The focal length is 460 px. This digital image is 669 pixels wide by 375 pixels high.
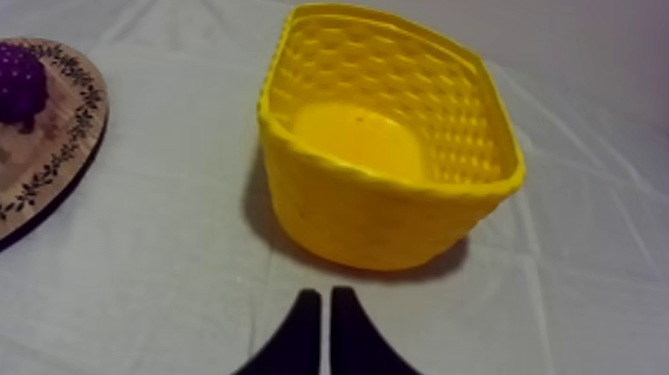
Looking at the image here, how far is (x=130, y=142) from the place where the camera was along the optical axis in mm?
356

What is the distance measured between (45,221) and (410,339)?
10.71 inches

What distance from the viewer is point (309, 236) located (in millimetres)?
302

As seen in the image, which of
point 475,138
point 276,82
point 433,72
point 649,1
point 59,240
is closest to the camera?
point 59,240

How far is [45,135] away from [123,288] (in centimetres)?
16.8

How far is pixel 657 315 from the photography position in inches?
14.37

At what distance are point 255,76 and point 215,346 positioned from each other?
0.953 feet

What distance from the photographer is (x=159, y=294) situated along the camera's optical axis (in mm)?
272

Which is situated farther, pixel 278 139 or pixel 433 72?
pixel 433 72

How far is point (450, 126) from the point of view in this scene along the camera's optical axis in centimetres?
40.7

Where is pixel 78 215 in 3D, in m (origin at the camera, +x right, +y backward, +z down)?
(-0.186, -0.294, 0.019)

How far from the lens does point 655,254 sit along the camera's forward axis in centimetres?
43.2

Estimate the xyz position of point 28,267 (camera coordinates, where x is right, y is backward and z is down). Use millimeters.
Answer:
(-206, -254, 52)

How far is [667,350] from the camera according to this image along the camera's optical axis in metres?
0.336

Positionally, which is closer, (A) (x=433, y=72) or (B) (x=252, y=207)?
(B) (x=252, y=207)

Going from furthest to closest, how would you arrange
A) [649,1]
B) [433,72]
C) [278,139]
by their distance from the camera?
[649,1] → [433,72] → [278,139]

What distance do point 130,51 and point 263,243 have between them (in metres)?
0.283

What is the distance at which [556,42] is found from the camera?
1.997 ft

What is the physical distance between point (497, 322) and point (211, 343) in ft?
0.680

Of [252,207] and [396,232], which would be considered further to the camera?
[252,207]

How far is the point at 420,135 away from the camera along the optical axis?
0.443 metres

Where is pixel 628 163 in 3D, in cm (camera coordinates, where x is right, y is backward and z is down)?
(42.1, -55.7, -3.6)

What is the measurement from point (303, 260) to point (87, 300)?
15.2 cm
